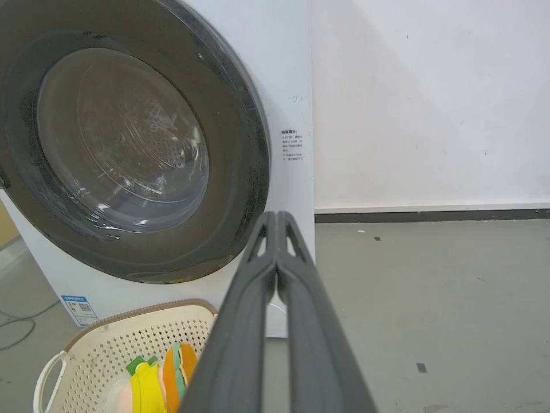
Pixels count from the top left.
Q: Which would the camera see as farther away: the point at <58, 256> or the point at <468, 189>? Tell me briefly.
A: I think the point at <468, 189>.
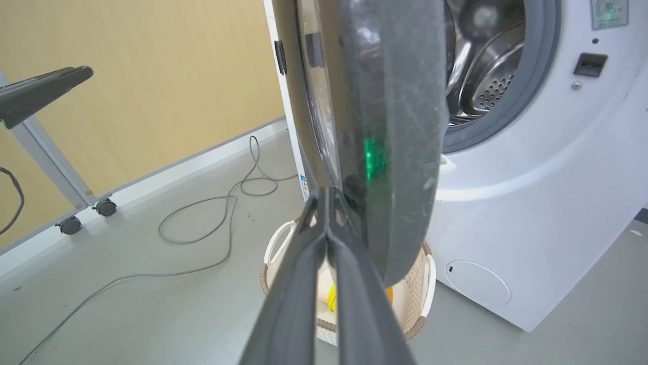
Q: Which would the camera see as farther away: the point at <147, 73> or the point at <480, 224>? Tell me briefly.
A: I think the point at <147, 73>.
